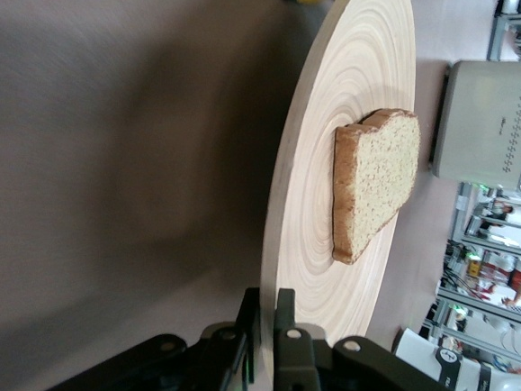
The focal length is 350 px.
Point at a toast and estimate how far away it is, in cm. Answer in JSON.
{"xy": [378, 182], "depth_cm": 29.5}
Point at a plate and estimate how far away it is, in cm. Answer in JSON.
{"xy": [346, 70], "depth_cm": 23.1}
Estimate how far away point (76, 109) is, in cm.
13.3
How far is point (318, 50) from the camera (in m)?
0.152
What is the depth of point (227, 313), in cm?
24.3
